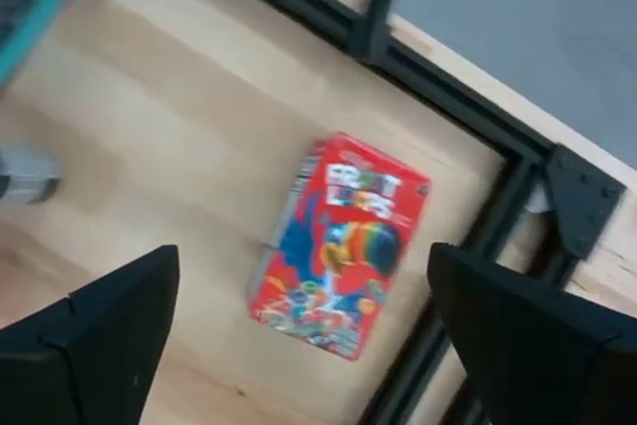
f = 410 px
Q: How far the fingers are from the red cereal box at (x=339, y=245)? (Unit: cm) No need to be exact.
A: Around 14 cm, I'd say.
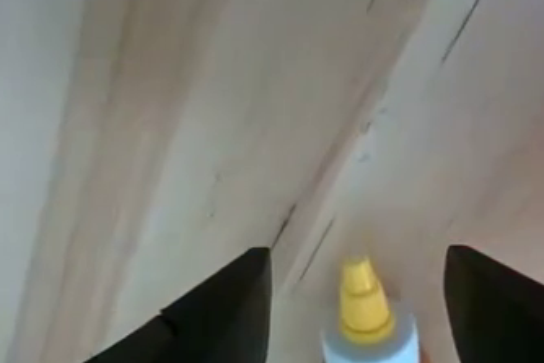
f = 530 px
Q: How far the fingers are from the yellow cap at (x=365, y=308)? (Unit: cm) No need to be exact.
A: Around 3 cm, I'd say.
